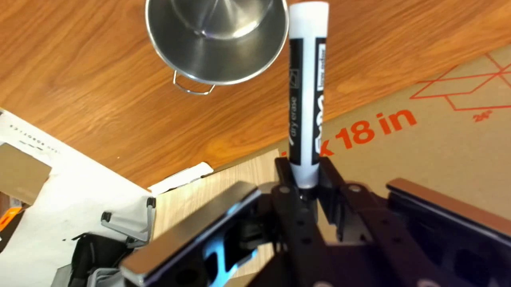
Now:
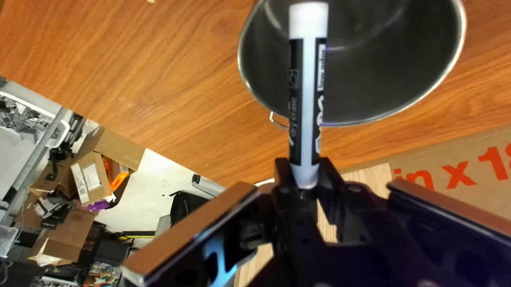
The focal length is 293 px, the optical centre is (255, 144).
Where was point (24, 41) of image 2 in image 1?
out of view
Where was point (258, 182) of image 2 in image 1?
[169, 176]
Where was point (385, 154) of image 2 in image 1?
[275, 140]
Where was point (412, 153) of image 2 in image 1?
hidden
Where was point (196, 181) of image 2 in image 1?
[106, 220]
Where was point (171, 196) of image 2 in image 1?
[74, 240]
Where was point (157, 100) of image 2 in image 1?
[70, 81]
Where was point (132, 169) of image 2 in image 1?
[27, 203]
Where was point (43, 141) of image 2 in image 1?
out of view
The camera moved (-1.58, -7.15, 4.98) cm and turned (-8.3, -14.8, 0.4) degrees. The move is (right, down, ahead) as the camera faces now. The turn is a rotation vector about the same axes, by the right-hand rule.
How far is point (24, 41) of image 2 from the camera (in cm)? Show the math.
Match in image 1: out of view, so can't triangulate
Depth ~ 24.6 cm
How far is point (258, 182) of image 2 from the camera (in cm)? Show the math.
Match in image 1: (169, 176)
Lens distortion: small
Without the rotation = (169, 176) rotated by (8.3, 14.8, -0.4) degrees = (247, 133)
Disparity in y = 133 - 182 = -49 px
Pixels from centre = 133 - 144 = -11 px
Depth = (focal length * move down - pixels from centre * move ahead) / disparity = (293 * (-7.15) - (-11) * 4.98) / (-49) = (-2094.95 - (-54.78)) / (-49) = -2040.17 / (-49) = 41.6 cm
